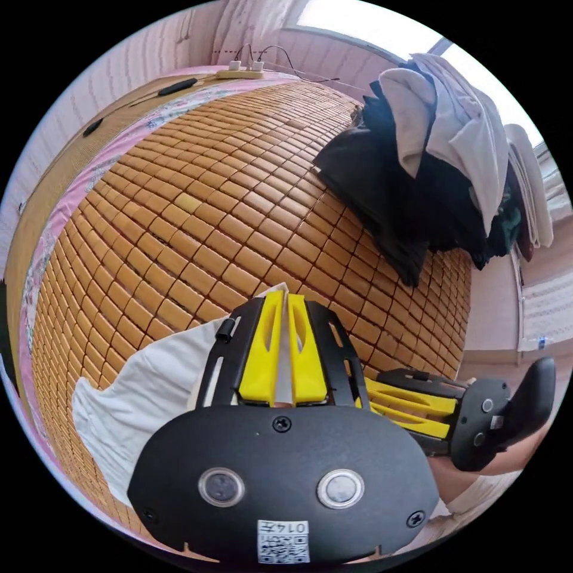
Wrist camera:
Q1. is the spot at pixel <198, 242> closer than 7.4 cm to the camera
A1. No.

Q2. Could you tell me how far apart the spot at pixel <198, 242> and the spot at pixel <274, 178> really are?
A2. 14.5 cm.

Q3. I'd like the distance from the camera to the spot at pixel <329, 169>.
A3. 21.1 cm.

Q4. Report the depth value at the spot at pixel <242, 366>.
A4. 6.9 cm.

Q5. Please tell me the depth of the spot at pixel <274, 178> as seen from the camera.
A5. 21.8 cm.

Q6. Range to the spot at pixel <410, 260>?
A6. 21.3 cm.

